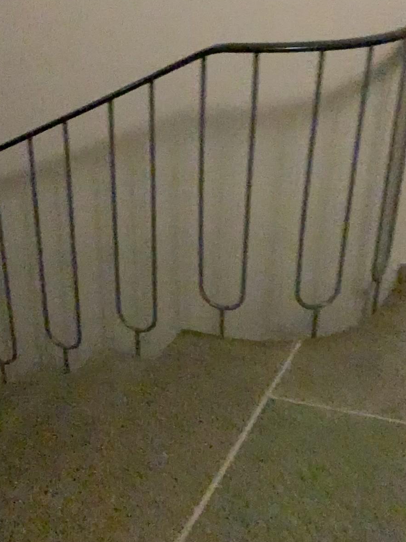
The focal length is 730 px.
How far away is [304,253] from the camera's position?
7.84 ft

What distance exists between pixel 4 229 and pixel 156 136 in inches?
35.4

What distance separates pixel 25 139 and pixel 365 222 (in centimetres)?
118

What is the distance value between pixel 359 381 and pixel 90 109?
3.93 feet

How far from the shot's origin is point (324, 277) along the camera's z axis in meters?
2.44

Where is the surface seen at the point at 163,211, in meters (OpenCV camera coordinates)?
(-0.14, -0.20, 2.53)

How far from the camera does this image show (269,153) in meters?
2.40

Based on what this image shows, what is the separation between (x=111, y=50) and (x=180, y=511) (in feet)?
4.89

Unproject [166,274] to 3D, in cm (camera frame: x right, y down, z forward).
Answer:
(-13, 1, 260)

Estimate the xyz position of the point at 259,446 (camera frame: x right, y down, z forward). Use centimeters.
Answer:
(14, 44, 188)

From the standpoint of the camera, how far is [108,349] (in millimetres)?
2731

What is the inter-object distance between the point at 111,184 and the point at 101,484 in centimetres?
99

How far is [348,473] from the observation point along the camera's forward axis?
181 cm

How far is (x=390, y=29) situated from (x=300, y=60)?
0.97 ft

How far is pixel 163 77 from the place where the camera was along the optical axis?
7.60ft

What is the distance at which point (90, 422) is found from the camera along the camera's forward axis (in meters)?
2.07

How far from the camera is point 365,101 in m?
2.24

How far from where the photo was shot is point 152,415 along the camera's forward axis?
200 centimetres
